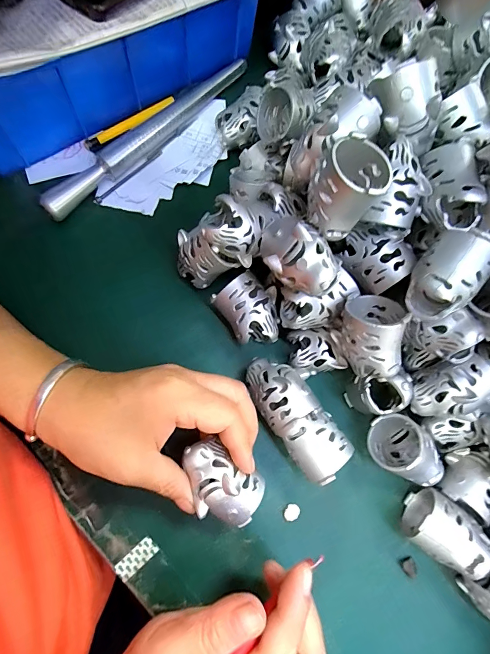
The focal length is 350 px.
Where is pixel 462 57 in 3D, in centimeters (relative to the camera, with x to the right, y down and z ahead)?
(16.2, -20.1, 26.4)

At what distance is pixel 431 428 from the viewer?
0.262 metres

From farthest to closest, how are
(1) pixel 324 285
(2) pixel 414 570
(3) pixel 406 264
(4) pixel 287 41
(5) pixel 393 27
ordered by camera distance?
(4) pixel 287 41, (5) pixel 393 27, (2) pixel 414 570, (3) pixel 406 264, (1) pixel 324 285

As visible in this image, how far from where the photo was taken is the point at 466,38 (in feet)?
0.835

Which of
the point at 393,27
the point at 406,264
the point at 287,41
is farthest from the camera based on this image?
the point at 287,41

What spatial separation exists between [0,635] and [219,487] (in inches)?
4.89

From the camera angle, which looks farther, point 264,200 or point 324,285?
point 264,200

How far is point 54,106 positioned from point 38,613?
367mm

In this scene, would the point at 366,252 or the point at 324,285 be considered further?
the point at 366,252

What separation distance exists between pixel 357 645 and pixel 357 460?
0.120 meters

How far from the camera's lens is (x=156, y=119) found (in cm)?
30.8

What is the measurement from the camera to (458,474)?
25.3cm

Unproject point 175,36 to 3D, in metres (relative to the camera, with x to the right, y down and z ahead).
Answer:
(-0.058, -0.242, 0.295)

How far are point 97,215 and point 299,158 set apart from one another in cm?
18.1

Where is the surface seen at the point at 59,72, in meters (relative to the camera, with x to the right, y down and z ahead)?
(-0.147, -0.202, 0.280)

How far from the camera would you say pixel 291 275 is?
214 millimetres

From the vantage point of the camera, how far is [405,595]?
0.253m

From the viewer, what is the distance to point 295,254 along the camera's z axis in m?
0.212

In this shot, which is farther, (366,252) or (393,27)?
(393,27)

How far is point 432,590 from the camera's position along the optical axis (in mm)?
255

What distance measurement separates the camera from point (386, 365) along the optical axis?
0.228 m

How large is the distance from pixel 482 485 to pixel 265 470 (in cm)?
15.0

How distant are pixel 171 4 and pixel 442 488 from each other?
15.10 inches
